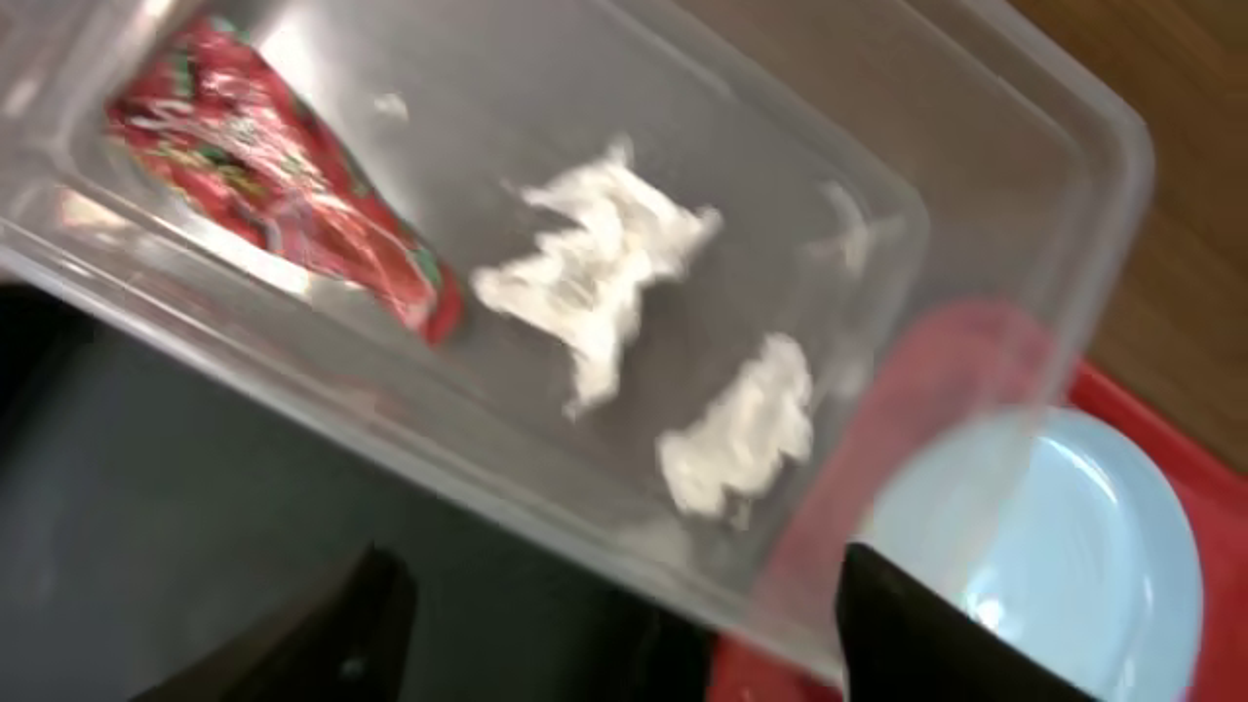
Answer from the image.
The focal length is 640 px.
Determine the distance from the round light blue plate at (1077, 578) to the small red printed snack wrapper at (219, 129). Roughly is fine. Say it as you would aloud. Forty-one centimetres.
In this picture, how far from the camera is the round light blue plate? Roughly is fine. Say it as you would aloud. Thirty centimetres.
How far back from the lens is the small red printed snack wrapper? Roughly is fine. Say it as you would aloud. Twenty-two centimetres.
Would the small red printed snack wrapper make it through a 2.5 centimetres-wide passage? No.
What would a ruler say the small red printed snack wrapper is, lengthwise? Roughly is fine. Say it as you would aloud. Thirteen centimetres.
